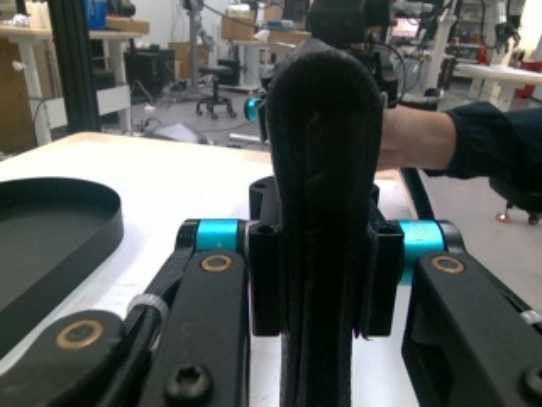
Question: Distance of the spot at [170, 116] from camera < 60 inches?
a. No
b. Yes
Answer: a

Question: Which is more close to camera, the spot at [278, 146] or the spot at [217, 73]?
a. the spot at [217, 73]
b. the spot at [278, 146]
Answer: b

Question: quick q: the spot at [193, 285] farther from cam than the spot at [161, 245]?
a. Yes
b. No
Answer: b

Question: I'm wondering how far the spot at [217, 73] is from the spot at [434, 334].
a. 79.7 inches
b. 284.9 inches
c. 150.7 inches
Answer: c

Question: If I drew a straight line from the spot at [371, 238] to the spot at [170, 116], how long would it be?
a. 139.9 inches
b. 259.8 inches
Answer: a

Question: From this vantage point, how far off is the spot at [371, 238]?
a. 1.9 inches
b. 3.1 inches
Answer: b

